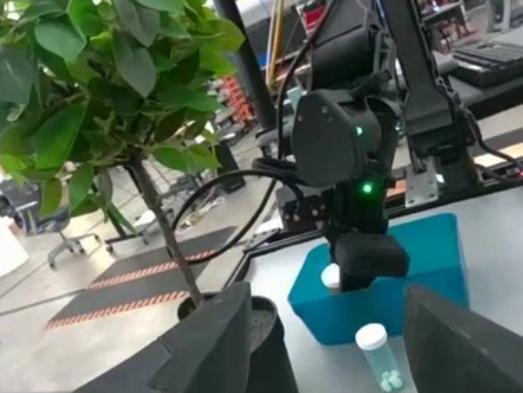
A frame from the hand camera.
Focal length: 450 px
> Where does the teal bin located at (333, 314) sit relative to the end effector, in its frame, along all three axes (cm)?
right: 3.7 cm / down: 19.4 cm / forward: 31.2 cm
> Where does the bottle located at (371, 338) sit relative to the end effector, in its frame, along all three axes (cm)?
right: 6.0 cm / down: 16.5 cm / forward: 22.8 cm
